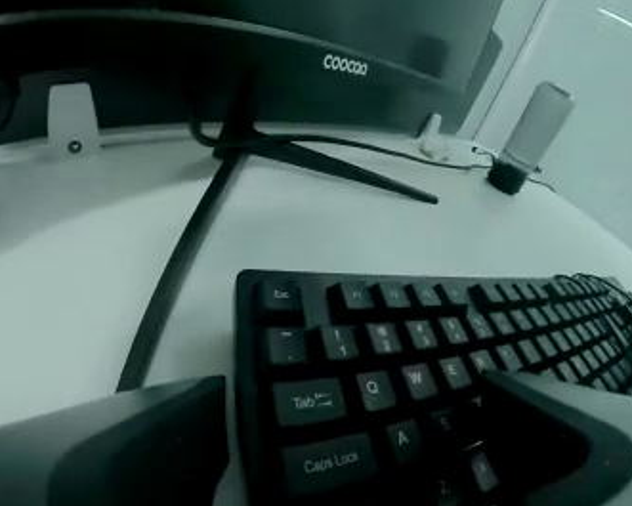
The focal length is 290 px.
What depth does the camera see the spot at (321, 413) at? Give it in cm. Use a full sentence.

The spot at (321, 413) lies at roughly 9.4 centimetres from the camera.

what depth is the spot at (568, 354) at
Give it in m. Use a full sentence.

The camera sees the spot at (568, 354) at a depth of 0.123 metres.

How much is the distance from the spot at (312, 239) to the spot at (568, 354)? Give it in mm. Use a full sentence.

The actual distance between the spot at (312, 239) and the spot at (568, 354) is close to 179 millimetres.

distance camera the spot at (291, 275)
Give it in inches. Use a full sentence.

The spot at (291, 275) appears at a camera distance of 5.1 inches.

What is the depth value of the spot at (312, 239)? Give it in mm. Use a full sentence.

The camera sees the spot at (312, 239) at a depth of 204 millimetres.

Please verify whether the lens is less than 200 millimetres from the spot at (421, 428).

yes

